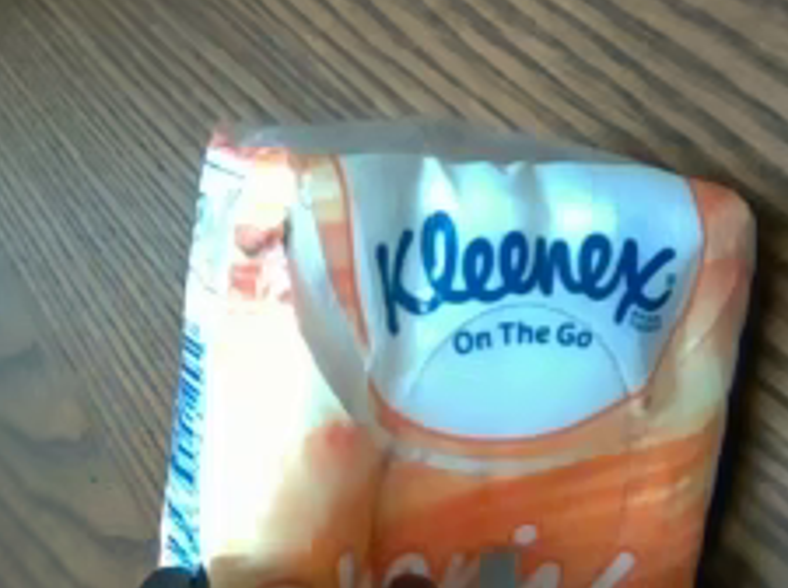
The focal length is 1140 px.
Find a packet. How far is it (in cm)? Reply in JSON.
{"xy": [471, 288], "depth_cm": 10.1}
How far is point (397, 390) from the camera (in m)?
0.100
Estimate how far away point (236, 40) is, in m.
0.198
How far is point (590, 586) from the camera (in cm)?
10.8
